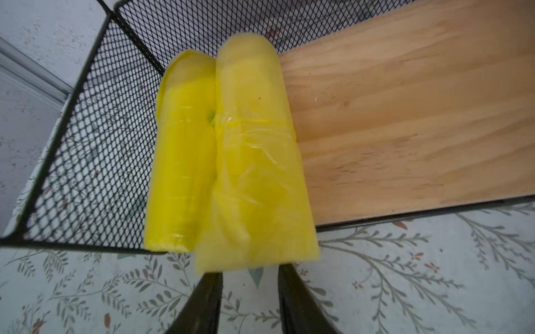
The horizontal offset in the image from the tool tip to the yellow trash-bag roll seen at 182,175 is 43 millimeters left.
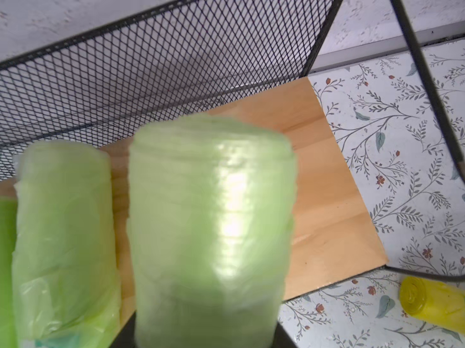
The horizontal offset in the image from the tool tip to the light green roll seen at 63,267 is 76 millimeters left.
